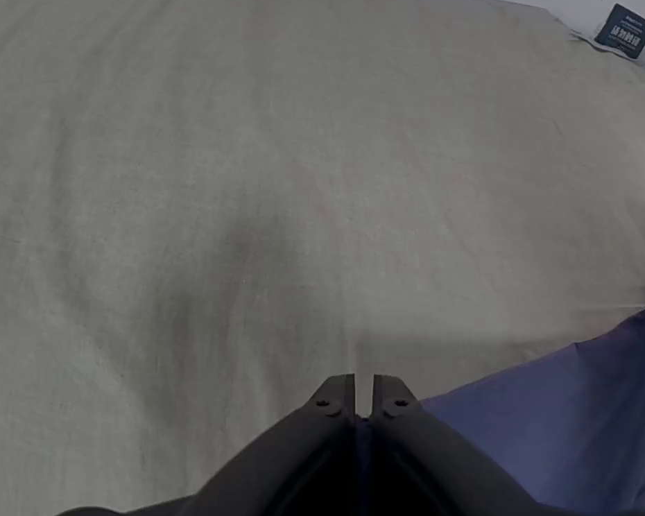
Estimate how far from the lens the spot at pixel <556, 61> is. Round it.
Answer: Approx. 0.55 m.
How far is the spot at pixel <272, 305> from me, looking through this camera? Round it.
Answer: Approx. 0.25 m.
what is the distance from camera to the spot at pixel <573, 119> minus the distance to the spot at pixel <286, 148>
Round it.
Answer: Approx. 0.12 m.
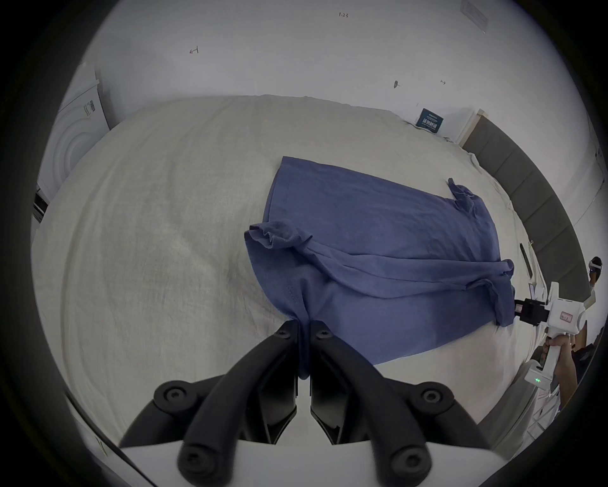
Estimate how far from the lens the spot at pixel <218, 119> is. Round it.
Answer: Approx. 0.39 m.
How far is the spot at pixel <183, 172> from me, looking through this camera? Round it.
Answer: Approx. 0.26 m.
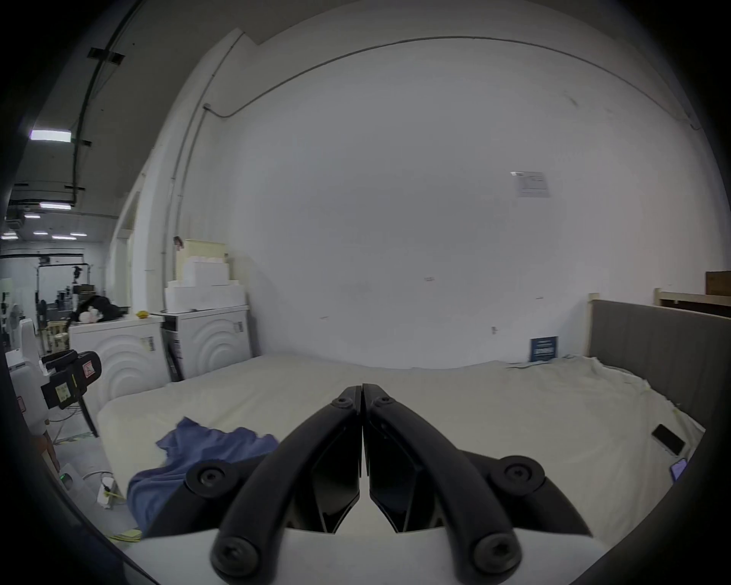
Estimate how far from the lens the spot at pixel <453, 419> is. Round it.
Answer: Approx. 0.56 m.
How far is the spot at pixel <215, 128> from me, looking through this camera? Round it.
Answer: Approx. 1.67 m.
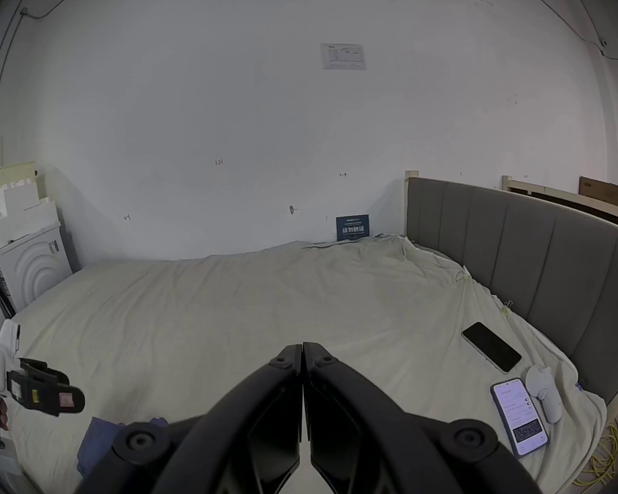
Estimate how far from the lens the spot at pixel <502, 186> is. Round it.
Answer: Approx. 1.17 m.
How far is the spot at pixel <289, 155> from me, looking through this camera? Round it.
Answer: Approx. 1.06 m.
